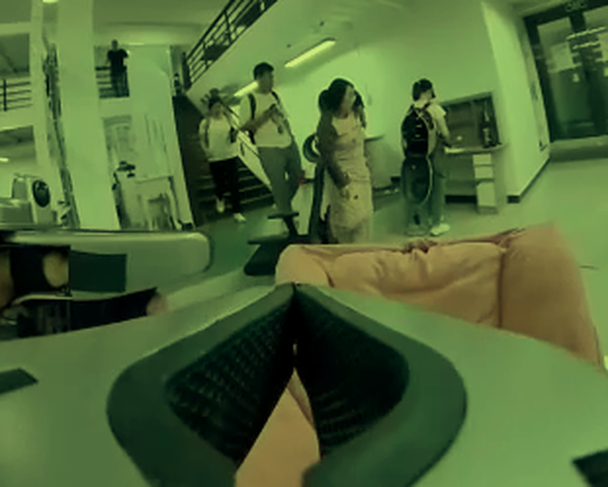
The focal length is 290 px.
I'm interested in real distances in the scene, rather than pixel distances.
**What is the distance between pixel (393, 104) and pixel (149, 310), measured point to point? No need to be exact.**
4.2 m.

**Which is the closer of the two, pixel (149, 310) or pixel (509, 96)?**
Pixel (149, 310).

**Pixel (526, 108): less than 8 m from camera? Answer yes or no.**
Yes.

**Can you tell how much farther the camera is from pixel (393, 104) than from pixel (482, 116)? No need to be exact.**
0.8 m.

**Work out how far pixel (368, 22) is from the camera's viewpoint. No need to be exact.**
3.4 m.

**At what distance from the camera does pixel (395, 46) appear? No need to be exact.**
3.2 m.

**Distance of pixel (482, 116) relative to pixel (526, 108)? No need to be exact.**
1.0 m.

